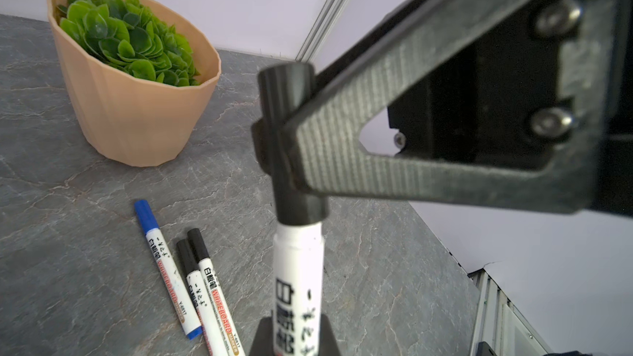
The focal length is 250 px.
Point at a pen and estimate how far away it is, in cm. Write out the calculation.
Position in the image: (189, 320)
Opposite edges: (140, 200), (196, 336)
Span in pixels = sqrt((196 - 140)^2 + (336 - 200)^2) = 147 px
Physical span ≈ 13.7 cm
Depth = focal length * physical span / span in pixels = 250 * 13.7 / 147 = 23.3 cm
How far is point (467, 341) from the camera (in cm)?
41.9
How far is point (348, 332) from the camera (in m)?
0.31
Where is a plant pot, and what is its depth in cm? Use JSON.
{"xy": [136, 116], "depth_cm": 21.7}
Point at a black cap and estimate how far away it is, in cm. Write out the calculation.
Position in the image: (194, 234)
Opposite edges: (192, 229), (203, 259)
Span in pixels = sqrt((203 - 192)^2 + (259 - 229)^2) = 32 px
Physical span ≈ 3.3 cm
Depth = focal length * physical span / span in pixels = 250 * 3.3 / 32 = 25.8 cm
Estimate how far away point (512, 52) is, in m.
0.06
